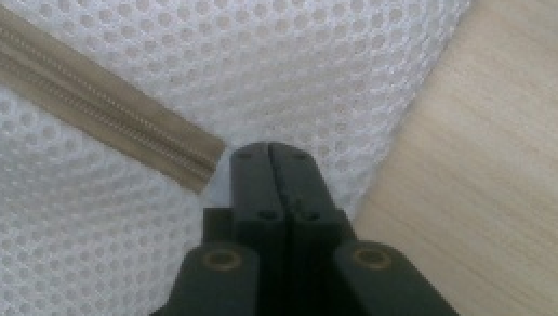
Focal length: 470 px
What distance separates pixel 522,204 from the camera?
4.4 in
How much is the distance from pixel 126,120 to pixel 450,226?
3.0 in
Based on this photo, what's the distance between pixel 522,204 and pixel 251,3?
3.0 in
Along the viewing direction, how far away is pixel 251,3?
4.2 in
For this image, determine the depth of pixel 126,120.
3.7 in
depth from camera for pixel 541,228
4.4 in
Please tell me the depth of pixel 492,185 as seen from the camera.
4.4 in
